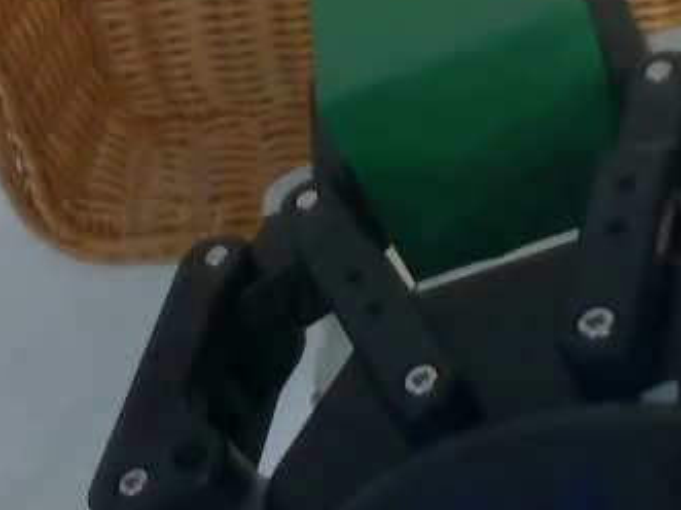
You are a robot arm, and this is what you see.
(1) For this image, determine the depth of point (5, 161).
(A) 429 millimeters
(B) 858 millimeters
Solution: (A)
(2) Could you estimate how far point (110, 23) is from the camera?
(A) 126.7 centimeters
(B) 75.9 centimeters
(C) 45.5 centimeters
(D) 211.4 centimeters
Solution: (C)
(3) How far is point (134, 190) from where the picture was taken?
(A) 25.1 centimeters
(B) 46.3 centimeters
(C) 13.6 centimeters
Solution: (B)
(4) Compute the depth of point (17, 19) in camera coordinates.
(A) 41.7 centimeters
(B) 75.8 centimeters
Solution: (A)
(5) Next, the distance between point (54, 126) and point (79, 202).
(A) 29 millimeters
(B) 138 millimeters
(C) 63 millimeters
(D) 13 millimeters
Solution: (A)
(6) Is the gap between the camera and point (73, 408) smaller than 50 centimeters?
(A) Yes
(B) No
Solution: (B)
